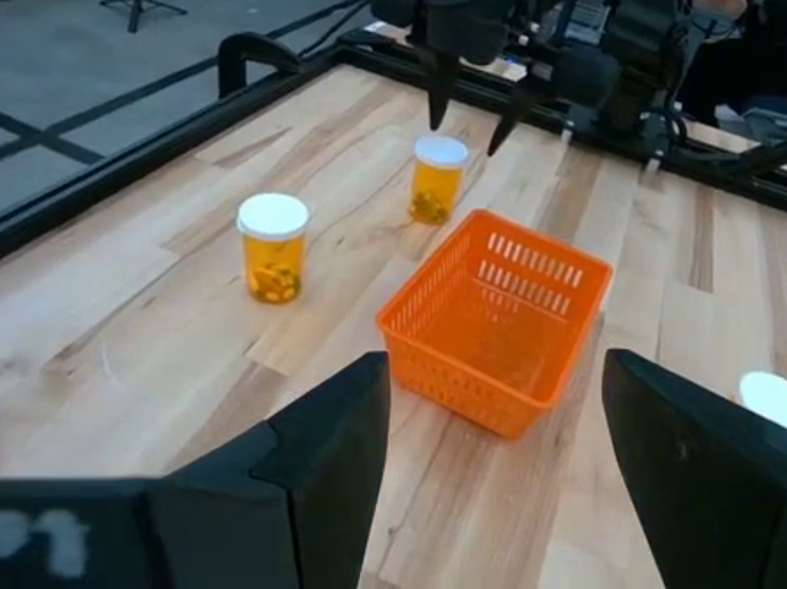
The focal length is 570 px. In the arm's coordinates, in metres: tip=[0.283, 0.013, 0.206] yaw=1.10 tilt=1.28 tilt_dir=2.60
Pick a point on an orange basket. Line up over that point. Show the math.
Orange basket: at (484, 323)
Where the gripper would land: below the picture
Offset right in the picture ≈ 0.058 m
Offset up in the picture ≈ 0.243 m
Picture right, in the arm's axes = (cos(yaw), sin(yaw)) = (cos(1.10), sin(1.10)) = (0.454, 0.891)
Picture up, in the arm's axes = (-sin(yaw), cos(yaw)) = (-0.891, 0.454)
Move = offset right × picture right + offset up × picture up = 0.058 × (0.454, 0.891) + 0.243 × (-0.891, 0.454) = (-0.190, 0.162) m
Target = tip + move = (0.283, 0.013) + (-0.190, 0.162) = (0.093, 0.175) m
Length of the move = √((-0.190)² + 0.162²) = 0.250 m
Lined up before moving (within 0.02 m)? 0.250 ≥ 0.02, so no
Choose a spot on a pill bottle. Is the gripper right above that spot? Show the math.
Pill bottle: at (272, 221)
Where the gripper would land: below the picture
Offset right in the picture ≈ -0.098 m
Offset up in the picture ≈ 0.239 m
Picture right, in the arm's axes = (cos(yaw), sin(yaw)) = (cos(1.10), sin(1.10)) = (0.454, 0.891)
Picture up, in the arm's axes = (-sin(yaw), cos(yaw)) = (-0.891, 0.454)
Move = offset right × picture right + offset up × picture up = -0.098 × (0.454, 0.891) + 0.239 × (-0.891, 0.454) = (-0.257, 0.021) m
Target = tip + move = (0.283, 0.013) + (-0.257, 0.021) = (0.026, 0.034) m
Length of the move = √((-0.257)² + 0.021²) = 0.258 m
Lined up (within 0.02 m)? 0.258 ≥ 0.02, so no
